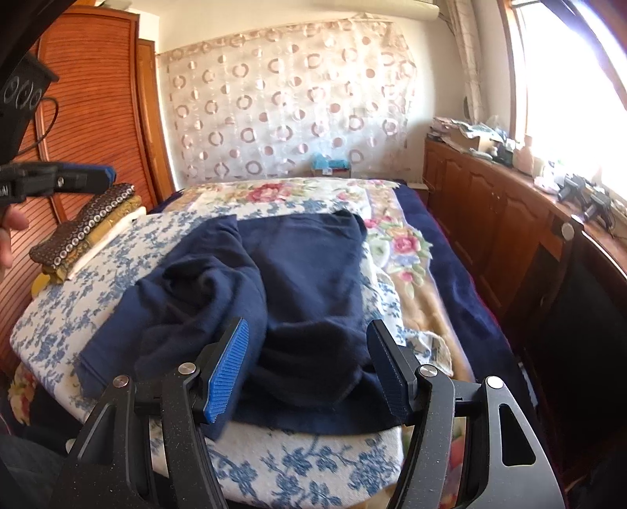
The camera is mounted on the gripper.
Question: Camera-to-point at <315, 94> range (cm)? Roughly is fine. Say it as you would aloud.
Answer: One hundred sixty-six centimetres

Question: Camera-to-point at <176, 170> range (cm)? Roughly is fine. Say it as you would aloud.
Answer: Two hundred eight centimetres

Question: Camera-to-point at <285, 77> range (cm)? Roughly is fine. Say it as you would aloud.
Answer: One hundred fifty-seven centimetres

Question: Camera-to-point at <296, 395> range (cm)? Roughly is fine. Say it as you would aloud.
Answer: Fifteen centimetres

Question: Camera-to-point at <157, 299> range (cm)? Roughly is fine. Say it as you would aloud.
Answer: Twenty-three centimetres

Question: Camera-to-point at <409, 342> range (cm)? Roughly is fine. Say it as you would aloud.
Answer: Forty-three centimetres

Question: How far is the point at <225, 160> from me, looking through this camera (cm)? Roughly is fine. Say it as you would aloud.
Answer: Two hundred two centimetres

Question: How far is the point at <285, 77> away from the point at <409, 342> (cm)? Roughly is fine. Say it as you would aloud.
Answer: Two hundred seven centimetres

